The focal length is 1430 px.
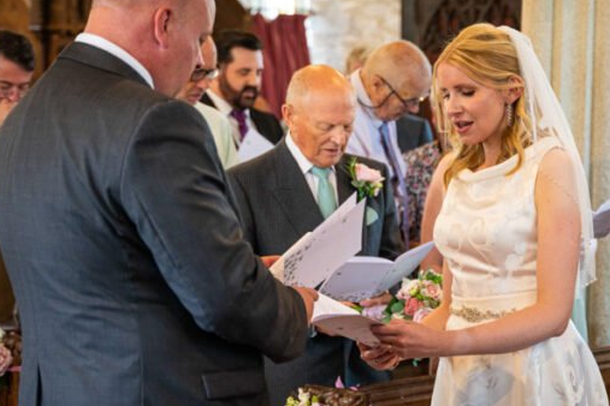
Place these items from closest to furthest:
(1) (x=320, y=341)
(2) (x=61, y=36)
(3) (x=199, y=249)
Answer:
1. (3) (x=199, y=249)
2. (1) (x=320, y=341)
3. (2) (x=61, y=36)

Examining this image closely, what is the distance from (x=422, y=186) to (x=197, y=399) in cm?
354

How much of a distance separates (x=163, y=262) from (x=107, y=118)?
29cm

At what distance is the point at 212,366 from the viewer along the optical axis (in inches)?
110

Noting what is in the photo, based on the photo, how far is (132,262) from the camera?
2708 mm

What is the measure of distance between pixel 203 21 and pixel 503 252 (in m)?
1.04

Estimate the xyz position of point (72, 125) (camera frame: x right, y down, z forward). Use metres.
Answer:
(-0.44, -0.15, 2.74)

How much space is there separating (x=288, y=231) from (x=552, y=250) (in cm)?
108

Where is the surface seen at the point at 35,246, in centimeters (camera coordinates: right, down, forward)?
(-52, 8, 278)

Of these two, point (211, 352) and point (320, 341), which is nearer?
point (211, 352)

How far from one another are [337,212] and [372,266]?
320 mm

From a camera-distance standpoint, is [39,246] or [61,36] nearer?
[39,246]

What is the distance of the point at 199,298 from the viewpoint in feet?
8.70

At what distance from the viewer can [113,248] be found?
8.85ft

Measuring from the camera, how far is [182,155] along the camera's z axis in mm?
2677

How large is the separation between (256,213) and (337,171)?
0.33 m

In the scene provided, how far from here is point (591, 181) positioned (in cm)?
642

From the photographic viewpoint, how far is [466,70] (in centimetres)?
345

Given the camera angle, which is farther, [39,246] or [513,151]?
[513,151]

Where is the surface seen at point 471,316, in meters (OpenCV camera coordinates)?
(0.42, 0.29, 3.60)

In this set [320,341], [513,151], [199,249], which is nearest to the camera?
[199,249]

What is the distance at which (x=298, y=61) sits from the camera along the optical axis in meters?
13.6

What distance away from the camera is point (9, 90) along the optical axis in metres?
5.57
